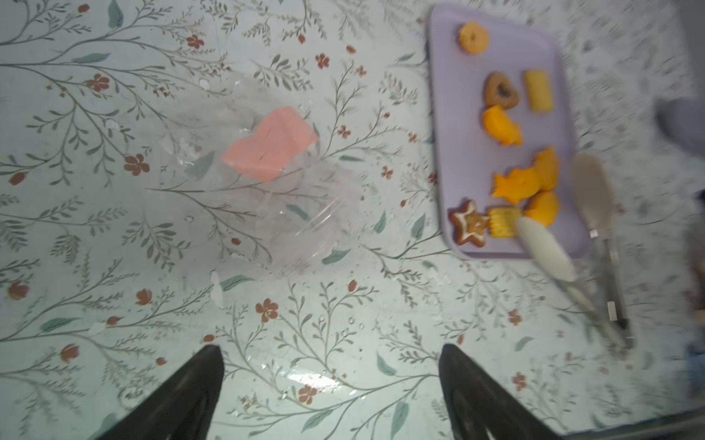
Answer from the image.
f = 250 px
How far away along the pointing direction is the brown cookie at 500,90 from the gripper fingertips? Use a full sentence.
To be level with the brown cookie at 500,90, the gripper must still advance 11.3 in.
How far away along the pointing direction is the tray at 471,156 from the gripper fingertips? Use a full sentence.
To be level with the tray, the gripper must still advance 9.1 in.
How far away along the pointing direction is the yellow rectangular biscuit at 537,80 from the gripper fingertips? Use a full sentence.
To be level with the yellow rectangular biscuit at 537,80, the gripper must still advance 12.3 in.
Do I correct left or right to get aligned with the yellow rectangular biscuit at 537,80? Use a full sentence.
Measured against the claw, the yellow rectangular biscuit at 537,80 lies right.
The brown cookie at 500,90 is on the left or the right of the end effector? Use a full sentence.
Compared with the jaws, the brown cookie at 500,90 is off to the right.
Could you work out how far sideways the hand needs to shift to line up with the tray? Use a full sentence.
With respect to the gripper tips, the lateral displacement of the tray is 6.4 in to the right.
